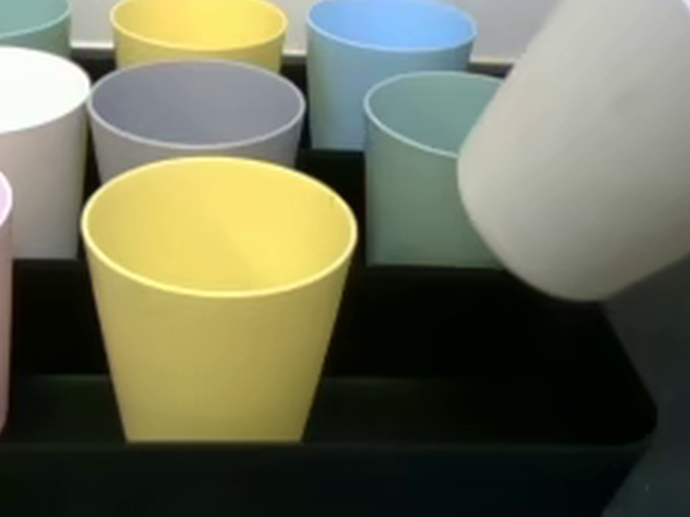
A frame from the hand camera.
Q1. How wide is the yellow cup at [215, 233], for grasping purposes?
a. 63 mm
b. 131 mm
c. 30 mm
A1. a

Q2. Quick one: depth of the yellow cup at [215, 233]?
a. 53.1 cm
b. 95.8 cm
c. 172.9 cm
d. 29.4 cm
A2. d

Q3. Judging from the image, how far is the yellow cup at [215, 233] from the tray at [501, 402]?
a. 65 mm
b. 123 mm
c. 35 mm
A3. b

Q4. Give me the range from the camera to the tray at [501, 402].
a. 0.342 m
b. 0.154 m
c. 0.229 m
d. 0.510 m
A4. a

